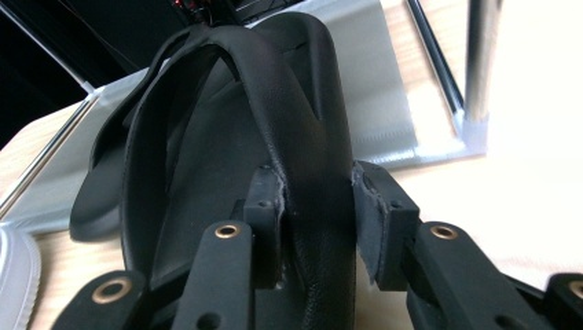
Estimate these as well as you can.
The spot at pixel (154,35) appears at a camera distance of 157.2 cm.
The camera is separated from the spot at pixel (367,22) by 28.2 cm.
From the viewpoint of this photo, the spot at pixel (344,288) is 8.1 cm away.
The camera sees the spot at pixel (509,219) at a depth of 13.3 cm.
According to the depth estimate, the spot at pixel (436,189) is 15.5 cm from the camera.
